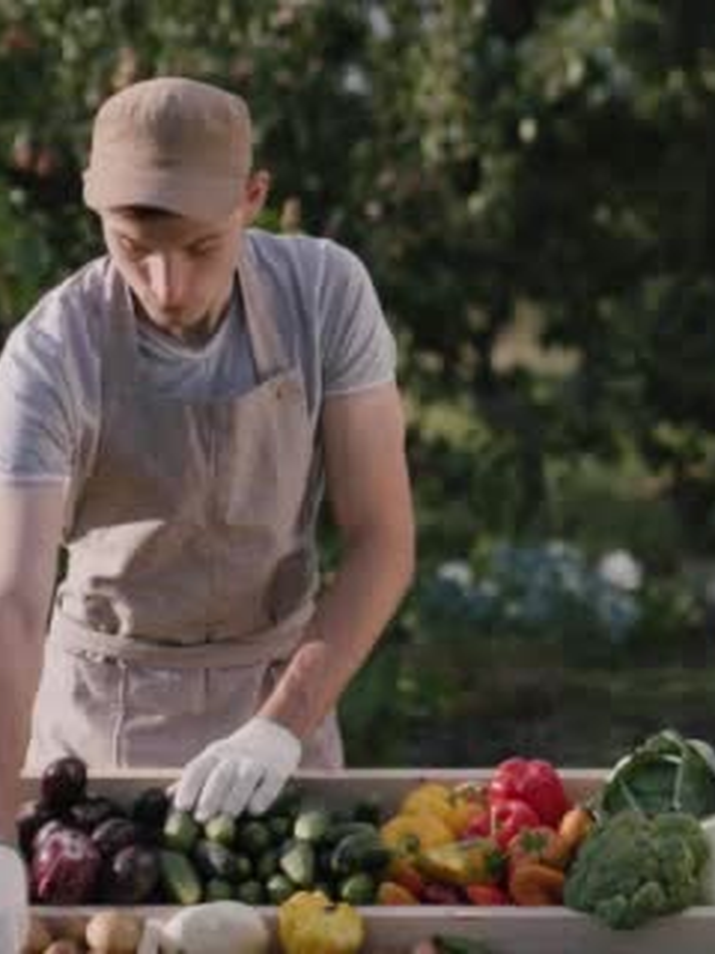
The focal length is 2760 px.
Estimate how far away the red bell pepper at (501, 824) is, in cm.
332.2
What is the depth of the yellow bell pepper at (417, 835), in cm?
331.1
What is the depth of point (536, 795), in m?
3.393
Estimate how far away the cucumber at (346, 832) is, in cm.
325.0
